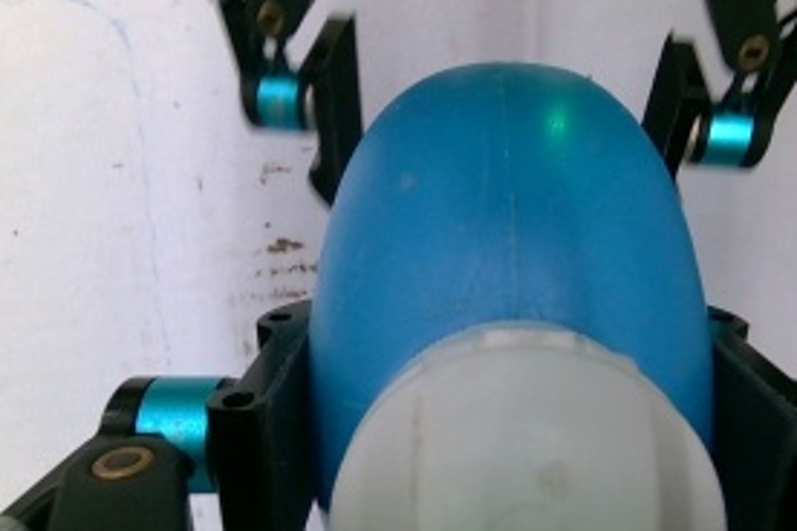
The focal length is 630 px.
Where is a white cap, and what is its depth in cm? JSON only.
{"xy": [527, 515], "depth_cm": 5.8}
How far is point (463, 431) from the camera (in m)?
0.061
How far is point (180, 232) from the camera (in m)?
0.286
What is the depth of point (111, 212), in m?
0.288
